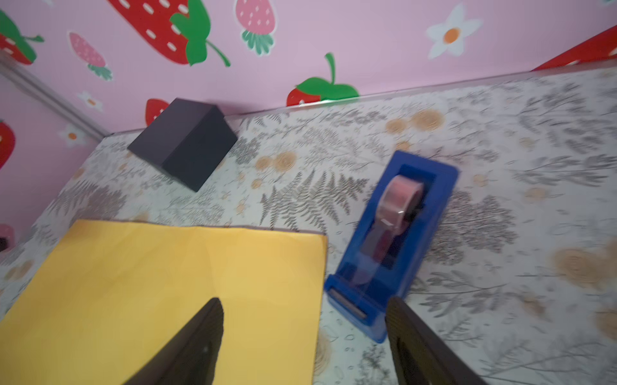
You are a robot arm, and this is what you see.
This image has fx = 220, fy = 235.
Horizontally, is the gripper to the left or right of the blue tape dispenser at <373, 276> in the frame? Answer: left
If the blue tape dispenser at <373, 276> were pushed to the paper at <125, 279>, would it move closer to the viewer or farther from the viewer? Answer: farther
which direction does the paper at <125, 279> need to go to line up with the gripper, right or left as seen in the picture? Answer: right
